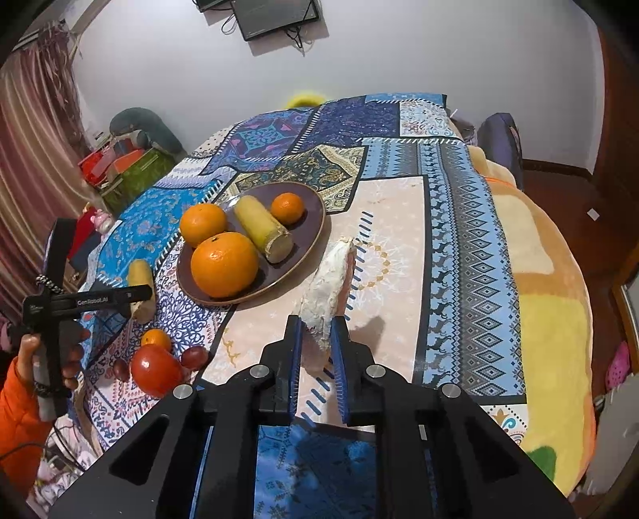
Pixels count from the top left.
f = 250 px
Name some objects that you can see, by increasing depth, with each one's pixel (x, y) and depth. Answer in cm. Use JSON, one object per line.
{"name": "red tomato", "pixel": [154, 369], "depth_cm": 15.8}
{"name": "patchwork bedspread", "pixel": [460, 278], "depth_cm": 18.9}
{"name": "red grape", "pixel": [120, 368], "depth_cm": 18.9}
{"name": "orange fruit", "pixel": [155, 337], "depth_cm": 20.1}
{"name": "orange fruit", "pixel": [223, 265], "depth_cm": 20.2}
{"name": "brown plate", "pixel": [305, 233], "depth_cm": 25.6}
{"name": "orange fruit", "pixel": [288, 208], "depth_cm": 26.4}
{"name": "orange fruit", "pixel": [200, 222], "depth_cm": 27.2}

